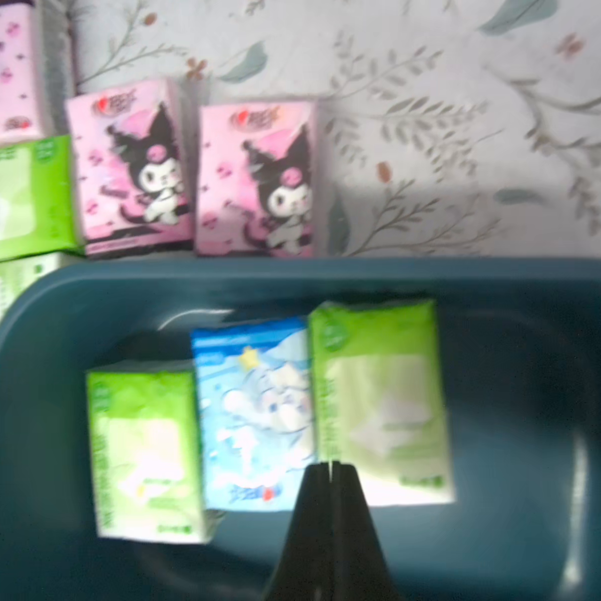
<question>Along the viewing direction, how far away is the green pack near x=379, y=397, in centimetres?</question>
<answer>About 13.0 cm.</answer>
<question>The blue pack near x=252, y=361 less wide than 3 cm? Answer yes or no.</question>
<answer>No.</answer>
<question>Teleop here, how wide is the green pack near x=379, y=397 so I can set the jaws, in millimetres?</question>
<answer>About 49 mm.</answer>
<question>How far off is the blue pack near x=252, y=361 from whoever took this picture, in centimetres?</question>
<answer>About 13.9 cm.</answer>
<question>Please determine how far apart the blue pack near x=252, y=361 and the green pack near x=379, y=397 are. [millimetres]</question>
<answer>About 53 mm.</answer>
